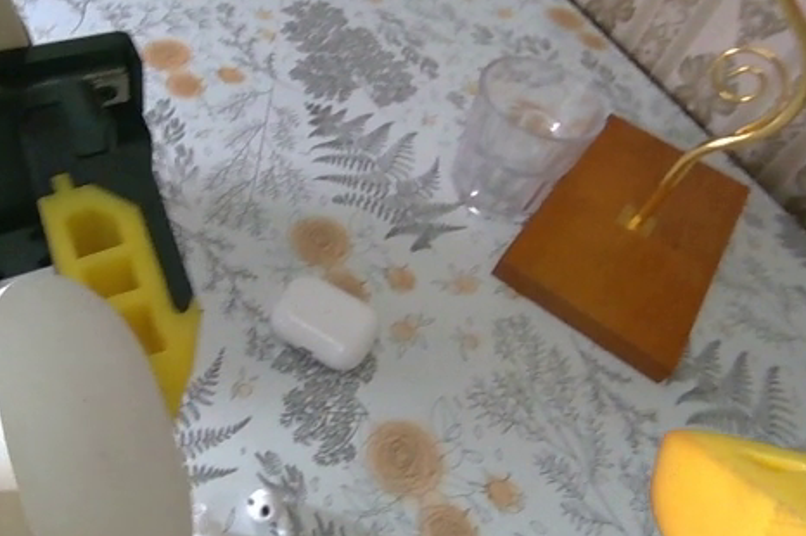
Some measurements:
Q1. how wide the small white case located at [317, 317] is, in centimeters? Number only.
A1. 5.6

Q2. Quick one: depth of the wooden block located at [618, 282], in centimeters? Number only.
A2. 43.6

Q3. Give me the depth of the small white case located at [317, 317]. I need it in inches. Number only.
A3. 15.0

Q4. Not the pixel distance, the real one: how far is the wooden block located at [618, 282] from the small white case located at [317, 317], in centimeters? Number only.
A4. 20.4

